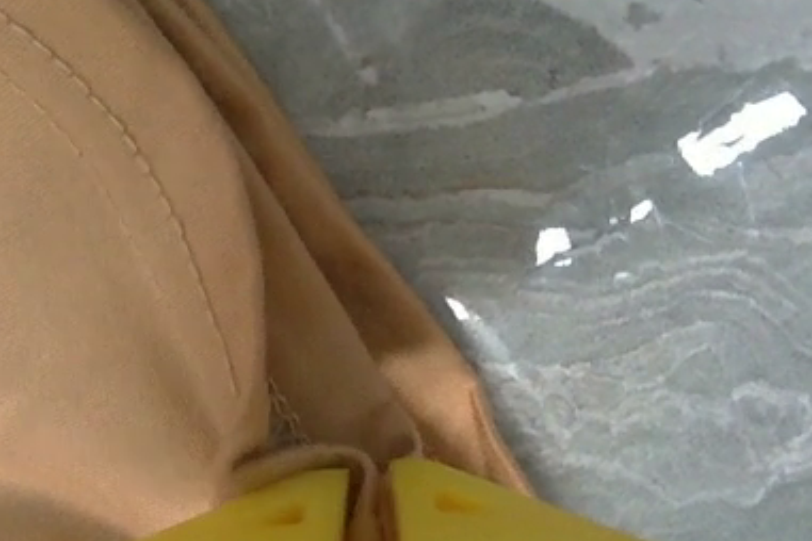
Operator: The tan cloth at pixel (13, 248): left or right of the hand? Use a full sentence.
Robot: To bring the tool in line with the tan cloth at pixel (13, 248), nudge it left.
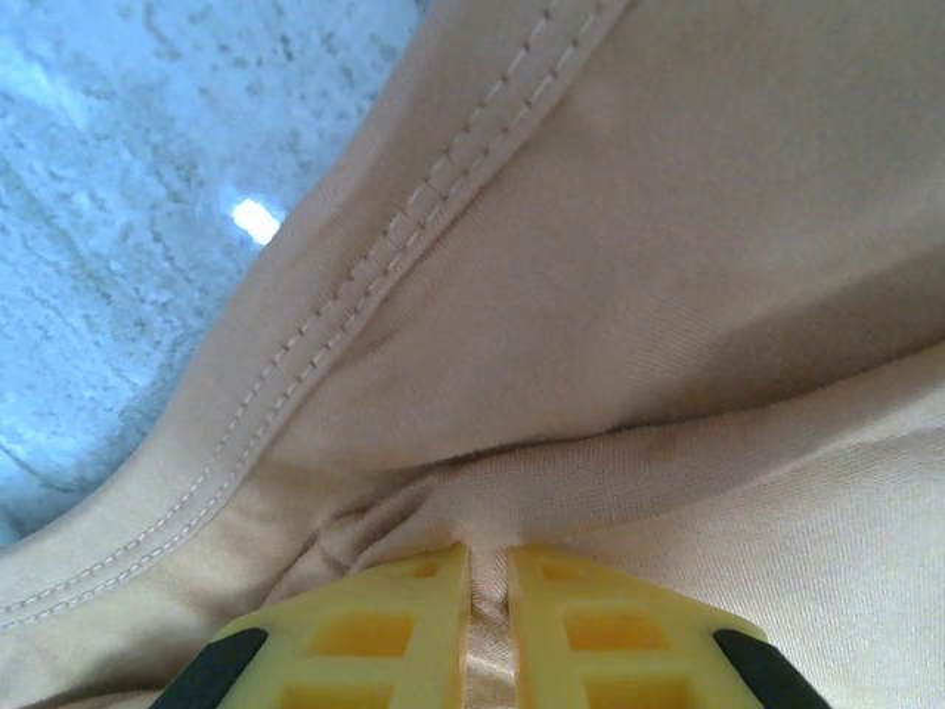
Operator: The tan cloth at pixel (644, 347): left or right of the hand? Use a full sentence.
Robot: To bring the tool in line with the tan cloth at pixel (644, 347), nudge it right.
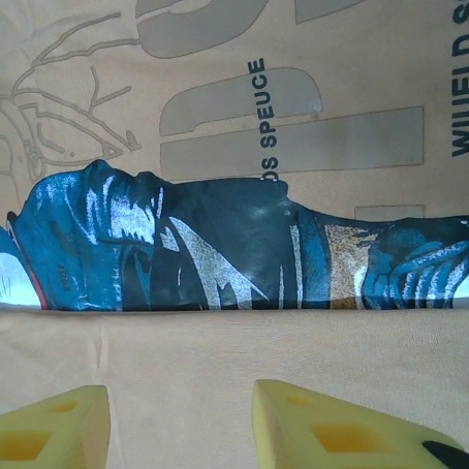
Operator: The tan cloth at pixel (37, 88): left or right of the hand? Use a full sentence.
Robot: To bring the tool in line with the tan cloth at pixel (37, 88), nudge it left.
